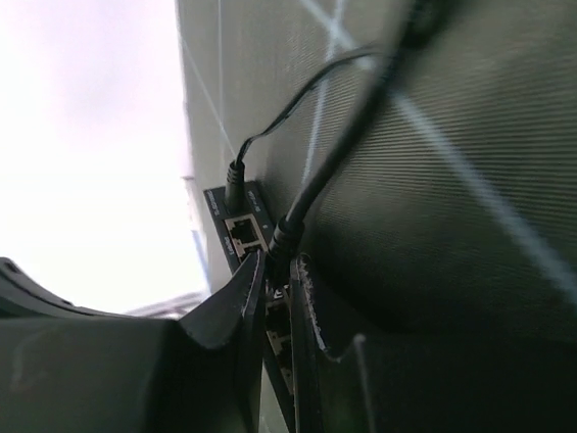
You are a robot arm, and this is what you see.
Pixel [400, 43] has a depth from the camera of 0.070 m.
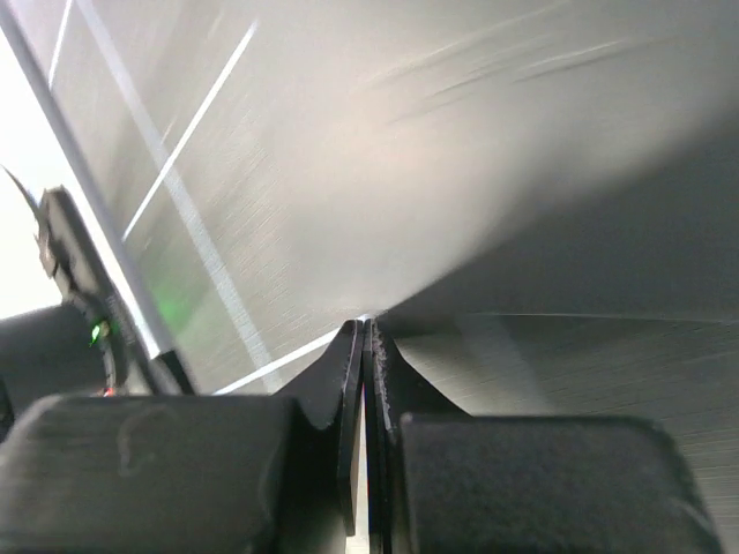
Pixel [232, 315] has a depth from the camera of 0.207 m.
